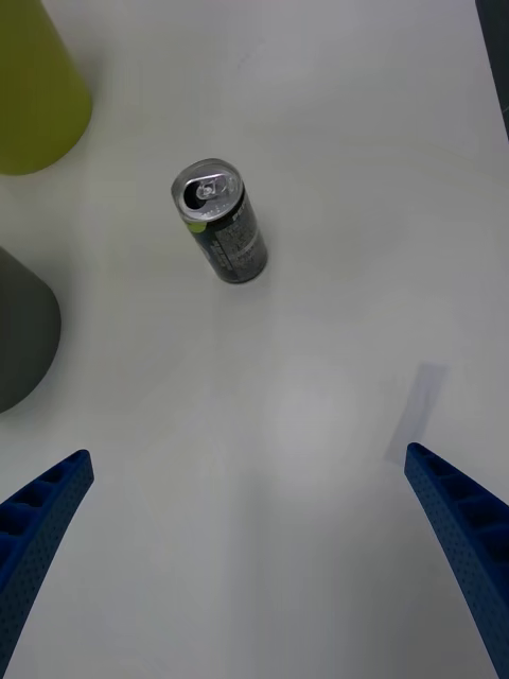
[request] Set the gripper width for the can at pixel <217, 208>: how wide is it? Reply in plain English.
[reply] The real width of the can at pixel <217, 208> is roughly 4.7 centimeters.
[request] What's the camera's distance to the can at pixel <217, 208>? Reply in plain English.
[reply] The scene depth at the can at pixel <217, 208> is 28.8 centimeters.
